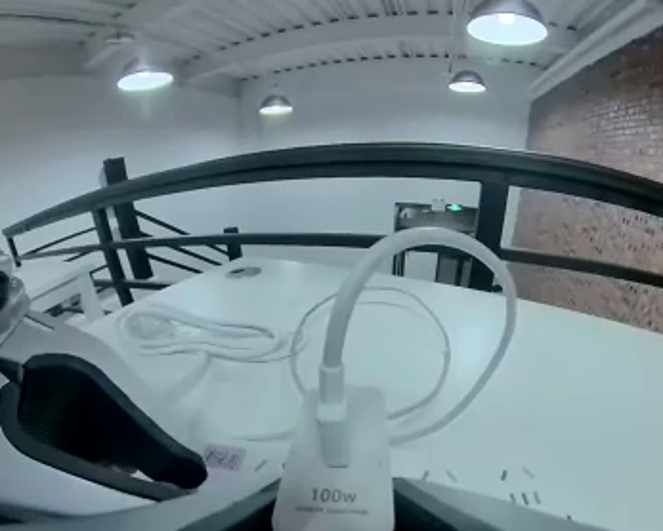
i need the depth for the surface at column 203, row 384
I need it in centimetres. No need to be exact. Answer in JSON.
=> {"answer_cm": 22}
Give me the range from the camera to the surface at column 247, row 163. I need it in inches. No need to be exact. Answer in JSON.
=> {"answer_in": 30}
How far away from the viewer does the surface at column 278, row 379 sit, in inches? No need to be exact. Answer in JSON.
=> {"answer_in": 9}
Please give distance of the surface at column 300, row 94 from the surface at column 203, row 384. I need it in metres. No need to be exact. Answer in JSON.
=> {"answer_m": 6.11}
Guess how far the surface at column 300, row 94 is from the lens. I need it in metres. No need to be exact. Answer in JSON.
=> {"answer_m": 5.32}
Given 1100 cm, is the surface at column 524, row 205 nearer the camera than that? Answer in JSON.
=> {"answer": true}
